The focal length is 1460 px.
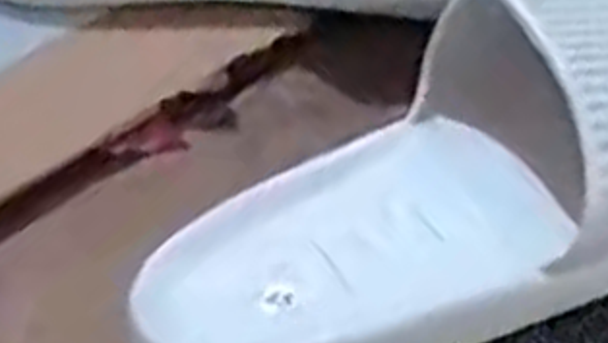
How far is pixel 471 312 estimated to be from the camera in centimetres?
46.0

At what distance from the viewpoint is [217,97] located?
562 millimetres

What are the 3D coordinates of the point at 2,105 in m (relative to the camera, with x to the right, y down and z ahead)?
(-0.112, -0.024, 0.564)

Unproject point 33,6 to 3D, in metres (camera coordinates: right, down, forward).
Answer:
(-0.108, -0.066, 0.603)

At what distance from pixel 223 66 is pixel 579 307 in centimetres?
17.8

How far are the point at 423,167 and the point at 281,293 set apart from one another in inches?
2.80

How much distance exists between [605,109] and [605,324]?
6.9 cm

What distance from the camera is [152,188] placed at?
0.530 metres

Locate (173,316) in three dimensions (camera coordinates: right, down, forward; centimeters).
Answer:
(-4.1, 4.6, 47.0)

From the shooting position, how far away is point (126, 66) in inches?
22.50

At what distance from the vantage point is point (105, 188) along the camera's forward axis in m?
0.535

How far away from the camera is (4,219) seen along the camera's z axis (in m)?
0.532

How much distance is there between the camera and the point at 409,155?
508 millimetres

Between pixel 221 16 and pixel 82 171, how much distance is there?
3.43 inches

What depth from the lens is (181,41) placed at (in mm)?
579

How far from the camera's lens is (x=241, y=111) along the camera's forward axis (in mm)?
556
